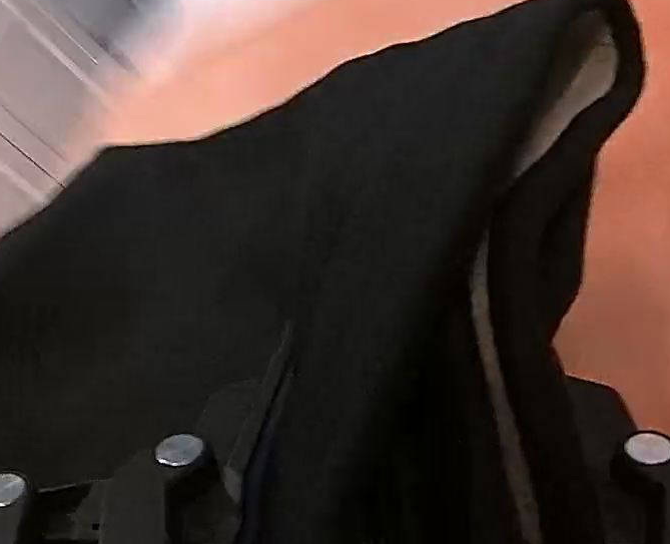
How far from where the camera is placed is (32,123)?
143.4cm

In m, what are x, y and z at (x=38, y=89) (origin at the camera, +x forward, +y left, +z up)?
(1.463, 0.809, 0.451)

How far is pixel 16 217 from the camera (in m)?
1.359

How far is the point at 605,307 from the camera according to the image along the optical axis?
0.731 feet

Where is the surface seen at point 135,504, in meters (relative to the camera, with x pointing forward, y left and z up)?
(0.072, 0.026, -0.030)

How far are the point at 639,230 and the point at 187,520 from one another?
8.37 inches

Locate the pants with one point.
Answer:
(319,242)

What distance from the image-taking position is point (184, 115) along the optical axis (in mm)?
626

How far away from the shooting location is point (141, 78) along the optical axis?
0.837 meters

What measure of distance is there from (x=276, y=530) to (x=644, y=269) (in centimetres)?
19.0

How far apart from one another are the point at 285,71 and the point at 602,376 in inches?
15.95

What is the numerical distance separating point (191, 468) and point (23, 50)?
1.698m

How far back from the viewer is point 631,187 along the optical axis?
23.9 centimetres

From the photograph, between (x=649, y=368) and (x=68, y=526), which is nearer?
(x=68, y=526)

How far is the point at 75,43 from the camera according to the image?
1583 millimetres

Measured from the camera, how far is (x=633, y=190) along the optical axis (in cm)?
23.8

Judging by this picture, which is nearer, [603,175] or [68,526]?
[68,526]
